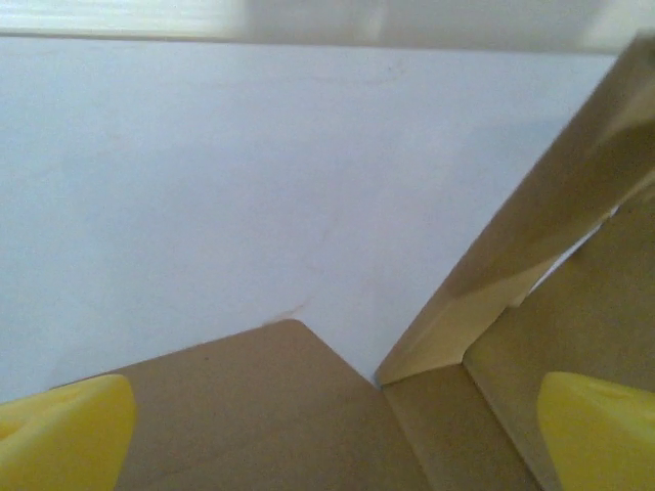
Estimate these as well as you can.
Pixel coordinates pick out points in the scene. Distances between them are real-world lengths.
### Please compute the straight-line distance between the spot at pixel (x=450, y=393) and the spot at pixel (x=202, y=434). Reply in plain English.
roughly 11.4 cm

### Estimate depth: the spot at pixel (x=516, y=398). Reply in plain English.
It's 17.5 cm away.

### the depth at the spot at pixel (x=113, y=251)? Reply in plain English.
I'd say 20.8 cm.

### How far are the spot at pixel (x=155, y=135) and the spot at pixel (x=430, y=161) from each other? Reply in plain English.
About 19.9 cm apart.

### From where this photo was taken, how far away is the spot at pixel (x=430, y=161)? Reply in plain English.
30.8 cm.

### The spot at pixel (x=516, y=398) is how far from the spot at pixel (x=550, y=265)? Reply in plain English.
Estimated: 7.1 cm.

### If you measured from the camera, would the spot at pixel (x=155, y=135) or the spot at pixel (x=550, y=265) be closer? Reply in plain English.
Going with the spot at pixel (x=550, y=265).

